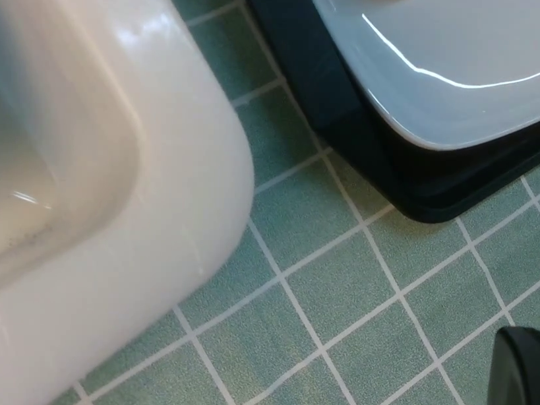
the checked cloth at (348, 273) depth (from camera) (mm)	283
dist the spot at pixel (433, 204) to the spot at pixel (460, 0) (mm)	111
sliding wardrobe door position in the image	No sliding wardrobe door visible.
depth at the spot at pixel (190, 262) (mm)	120
